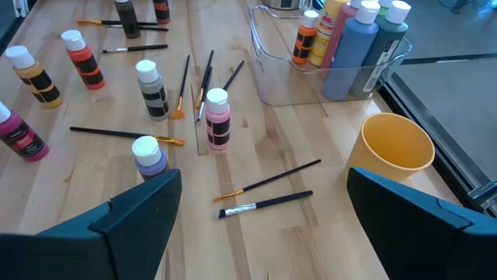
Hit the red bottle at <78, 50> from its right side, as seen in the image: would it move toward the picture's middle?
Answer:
no
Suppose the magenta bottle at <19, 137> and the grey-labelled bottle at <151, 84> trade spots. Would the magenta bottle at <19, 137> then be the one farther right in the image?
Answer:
yes
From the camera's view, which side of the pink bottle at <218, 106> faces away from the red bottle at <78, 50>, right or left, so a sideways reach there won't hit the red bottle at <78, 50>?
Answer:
right
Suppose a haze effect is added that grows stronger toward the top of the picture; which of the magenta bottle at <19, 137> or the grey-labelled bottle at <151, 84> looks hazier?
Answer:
the grey-labelled bottle
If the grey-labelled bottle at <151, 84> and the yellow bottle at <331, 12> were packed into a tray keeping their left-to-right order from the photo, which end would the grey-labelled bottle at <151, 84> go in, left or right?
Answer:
left
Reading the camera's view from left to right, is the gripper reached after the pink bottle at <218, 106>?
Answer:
yes
